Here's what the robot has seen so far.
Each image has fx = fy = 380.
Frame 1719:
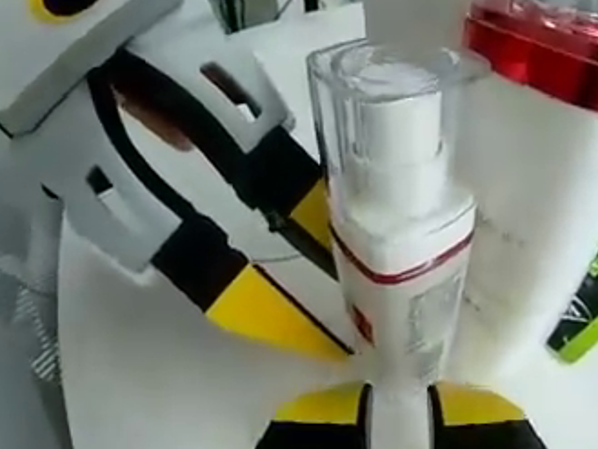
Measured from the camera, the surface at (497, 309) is 9 cm away.
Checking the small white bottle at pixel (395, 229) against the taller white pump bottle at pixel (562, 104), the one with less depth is the taller white pump bottle.
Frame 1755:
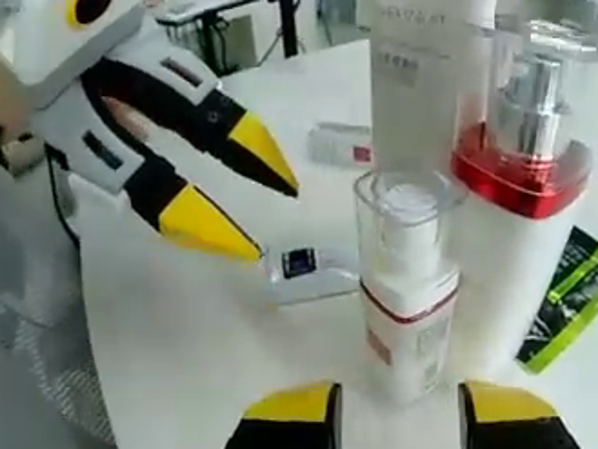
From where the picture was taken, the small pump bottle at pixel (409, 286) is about 11 cm away.
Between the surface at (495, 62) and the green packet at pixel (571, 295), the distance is 18 cm.
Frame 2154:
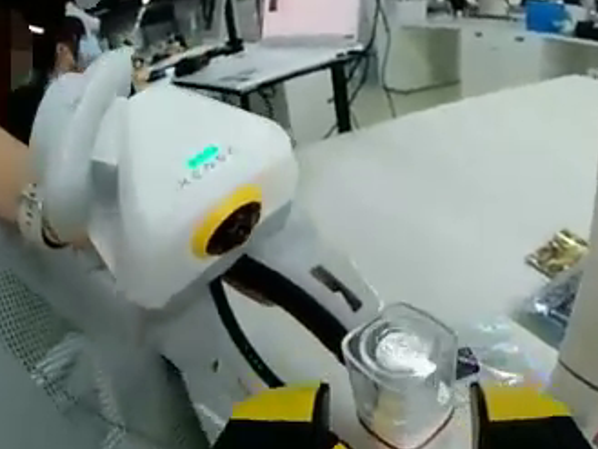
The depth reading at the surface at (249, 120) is 11 cm.
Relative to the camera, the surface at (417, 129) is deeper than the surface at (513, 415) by 53 cm.
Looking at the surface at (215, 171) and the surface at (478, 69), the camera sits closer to the surface at (215, 171).
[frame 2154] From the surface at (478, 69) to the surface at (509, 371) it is 292 cm.
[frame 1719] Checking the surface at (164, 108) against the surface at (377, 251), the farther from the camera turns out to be the surface at (164, 108).
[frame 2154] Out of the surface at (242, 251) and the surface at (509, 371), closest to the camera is the surface at (242, 251).
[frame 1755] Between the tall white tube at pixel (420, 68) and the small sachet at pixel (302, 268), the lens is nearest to the tall white tube.
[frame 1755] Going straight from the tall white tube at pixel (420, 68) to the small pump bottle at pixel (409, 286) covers 7 cm.
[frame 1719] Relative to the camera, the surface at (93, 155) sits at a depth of 11 cm.
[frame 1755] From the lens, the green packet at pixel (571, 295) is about 19 cm away.
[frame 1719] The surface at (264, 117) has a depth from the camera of 12 cm.
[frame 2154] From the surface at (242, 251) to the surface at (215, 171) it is 6 cm.
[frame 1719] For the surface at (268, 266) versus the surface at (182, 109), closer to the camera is the surface at (182, 109).
